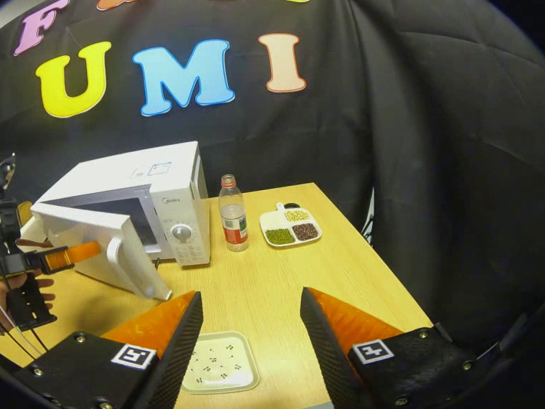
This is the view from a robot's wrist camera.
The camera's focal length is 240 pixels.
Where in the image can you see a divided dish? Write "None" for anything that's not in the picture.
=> (289, 226)
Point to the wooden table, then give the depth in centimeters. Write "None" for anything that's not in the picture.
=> (289, 280), 48.0 centimeters
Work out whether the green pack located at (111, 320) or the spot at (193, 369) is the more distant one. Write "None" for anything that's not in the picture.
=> None
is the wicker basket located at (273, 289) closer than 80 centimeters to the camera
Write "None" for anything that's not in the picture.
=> None
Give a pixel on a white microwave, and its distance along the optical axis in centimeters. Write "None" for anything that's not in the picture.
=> (145, 183), 40.4 centimeters
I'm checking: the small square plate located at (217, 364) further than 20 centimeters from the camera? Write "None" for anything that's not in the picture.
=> yes
